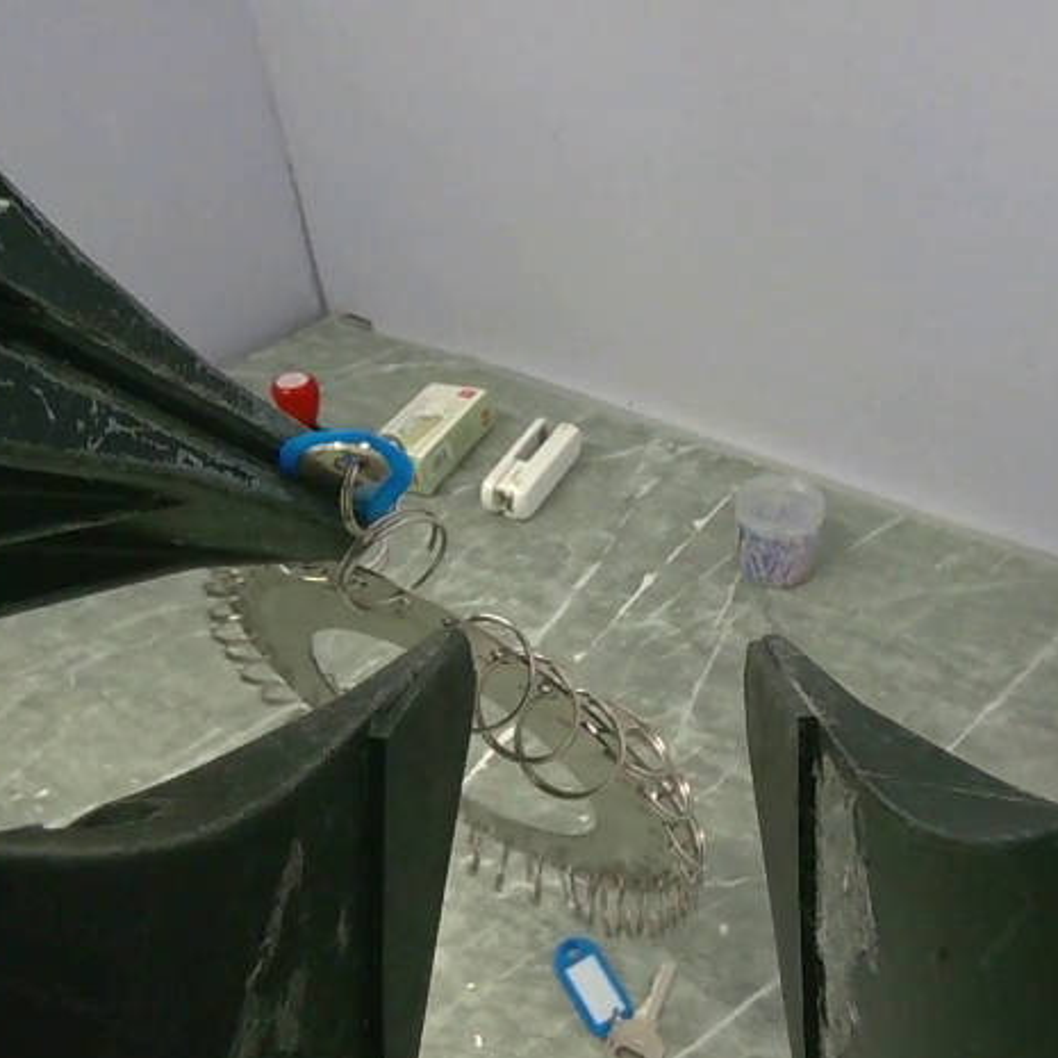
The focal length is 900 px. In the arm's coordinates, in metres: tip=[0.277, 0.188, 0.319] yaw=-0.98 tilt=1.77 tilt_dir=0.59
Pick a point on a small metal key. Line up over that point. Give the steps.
Small metal key: at (633, 1045)
Where the gripper would land: below the picture
Error right in the picture ~ -0.002 m
Error up in the picture ~ 0.056 m
Picture right, in the arm's axes = (cos(yaw), sin(yaw)) = (cos(-0.98), sin(-0.98)) = (0.557, -0.830)
Picture up, in the arm's axes = (-sin(yaw), cos(yaw)) = (0.830, 0.557)
Move = error right * picture right + error up * picture up = -0.002 * (0.557, -0.830) + 0.056 * (0.830, 0.557) = (0.045, 0.033) m
Target = tip + move = (0.277, 0.188) + (0.045, 0.033) = (0.322, 0.221) m
Distance to move = sqrt(0.045**2 + 0.033**2) = 0.056 m
Already lined up (within 0.02 m)? 0.056 >= 0.02, so no
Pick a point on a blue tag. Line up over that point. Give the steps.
Blue tag: at (376, 501)
Where the gripper would land: below the picture
Error right in the picture ~ -0.043 m
Error up in the picture ~ 0.020 m
Picture right, in the arm's axes = (cos(yaw), sin(yaw)) = (cos(-0.98), sin(-0.98)) = (0.557, -0.830)
Picture up, in the arm's axes = (-sin(yaw), cos(yaw)) = (0.830, 0.557)
Move = error right * picture right + error up * picture up = -0.043 * (0.557, -0.830) + 0.020 * (0.830, 0.557) = (-0.007, 0.047) m
Target = tip + move = (0.277, 0.188) + (-0.007, 0.047) = (0.270, 0.235) m
Distance to move = sqrt((-0.007)**2 + 0.047**2) = 0.048 m
Already lined up (within 0.02 m)? 0.048 >= 0.02, so no
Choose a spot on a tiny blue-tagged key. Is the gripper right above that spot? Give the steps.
Tiny blue-tagged key: at (588, 977)
Where the gripper would land: below the picture
Error right in the picture ~ -0.023 m
Error up in the picture ~ 0.085 m
Picture right, in the arm's axes = (cos(yaw), sin(yaw)) = (cos(-0.98), sin(-0.98)) = (0.557, -0.830)
Picture up, in the arm's axes = (-sin(yaw), cos(yaw)) = (0.830, 0.557)
Move = error right * picture right + error up * picture up = -0.023 * (0.557, -0.830) + 0.085 * (0.830, 0.557) = (0.058, 0.066) m
Target = tip + move = (0.277, 0.188) + (0.058, 0.066) = (0.335, 0.254) m
Distance to move = sqrt(0.058**2 + 0.066**2) = 0.088 m
Lined up (within 0.02 m)? 0.088 >= 0.02, so no
